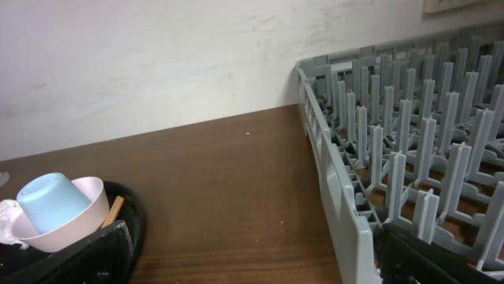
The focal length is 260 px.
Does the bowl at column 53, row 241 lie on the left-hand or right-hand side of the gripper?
With the gripper as reference, the bowl at column 53, row 241 sits to the left.

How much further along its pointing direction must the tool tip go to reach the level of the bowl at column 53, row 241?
The forward offset of the bowl at column 53, row 241 from the gripper's fingertips along the gripper's pointing direction is 161 mm.

